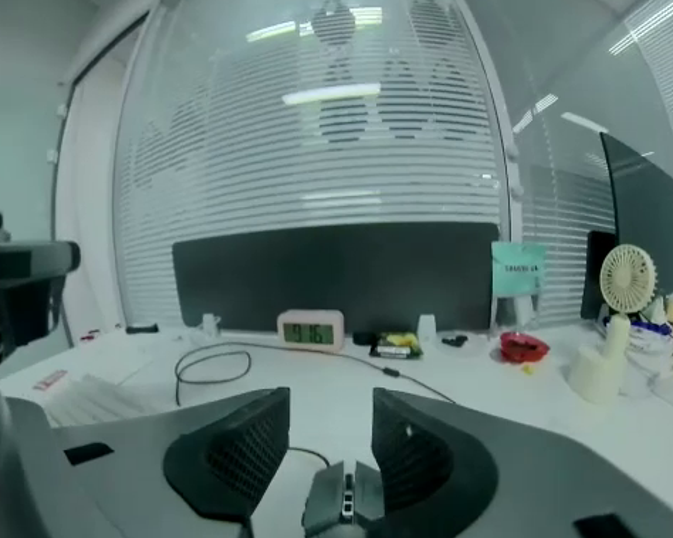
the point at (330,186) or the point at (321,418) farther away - the point at (330,186)
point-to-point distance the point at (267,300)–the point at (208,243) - 210 mm
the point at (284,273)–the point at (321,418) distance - 307 mm
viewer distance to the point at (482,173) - 457 mm
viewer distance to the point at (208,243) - 480 mm
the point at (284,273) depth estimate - 464 mm
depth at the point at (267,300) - 478 mm
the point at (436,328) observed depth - 438 mm
